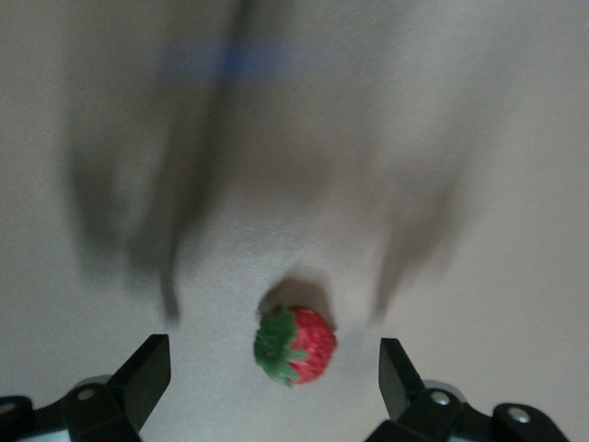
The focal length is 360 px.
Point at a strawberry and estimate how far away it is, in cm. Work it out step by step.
Pixel: (295, 344)
Edge pixels: (276, 380), (310, 309)
Apparent size = √((310 − 276)² + (380 − 309)²) = 79 px
True size ≈ 3.3 cm
Depth = focal length × true size / apparent size = 360 × 3.3 / 79 = 15.0 cm
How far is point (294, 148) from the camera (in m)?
0.126
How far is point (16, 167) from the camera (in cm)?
12.6
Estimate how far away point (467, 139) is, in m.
0.126
